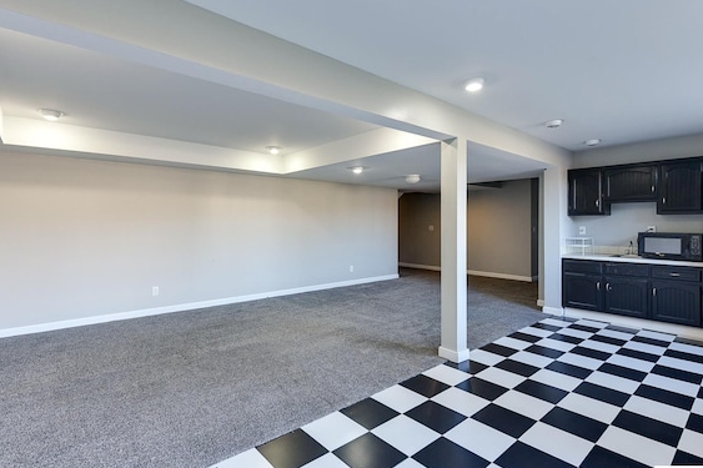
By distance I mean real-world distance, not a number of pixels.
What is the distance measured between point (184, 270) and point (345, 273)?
3.19 meters

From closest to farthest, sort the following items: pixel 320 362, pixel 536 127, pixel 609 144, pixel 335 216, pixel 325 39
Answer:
1. pixel 325 39
2. pixel 320 362
3. pixel 536 127
4. pixel 609 144
5. pixel 335 216

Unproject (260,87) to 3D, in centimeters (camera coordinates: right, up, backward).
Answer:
(-53, 85, -204)

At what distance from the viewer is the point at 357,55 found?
7.34 feet

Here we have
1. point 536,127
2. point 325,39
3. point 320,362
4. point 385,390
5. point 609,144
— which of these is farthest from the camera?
point 609,144

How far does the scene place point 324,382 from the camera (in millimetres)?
2934

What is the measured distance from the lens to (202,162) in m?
4.84

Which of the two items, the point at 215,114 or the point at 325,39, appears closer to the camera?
the point at 325,39

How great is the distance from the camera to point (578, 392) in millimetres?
2777

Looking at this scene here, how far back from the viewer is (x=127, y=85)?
2746mm

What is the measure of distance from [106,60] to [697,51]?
3825 millimetres

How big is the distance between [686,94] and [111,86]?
470 cm

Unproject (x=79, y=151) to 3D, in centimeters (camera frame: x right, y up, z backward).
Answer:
(-310, 94, -395)

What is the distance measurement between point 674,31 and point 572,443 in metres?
2.45

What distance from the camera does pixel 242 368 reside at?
3198 millimetres

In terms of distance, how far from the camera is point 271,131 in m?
4.09

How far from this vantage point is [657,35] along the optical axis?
6.77ft

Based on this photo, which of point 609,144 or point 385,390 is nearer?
point 385,390

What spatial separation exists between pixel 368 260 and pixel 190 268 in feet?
12.3

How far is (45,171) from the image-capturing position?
4213 millimetres

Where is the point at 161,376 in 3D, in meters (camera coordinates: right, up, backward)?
(-1.62, -1.20, -3.03)

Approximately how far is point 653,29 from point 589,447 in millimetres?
2405
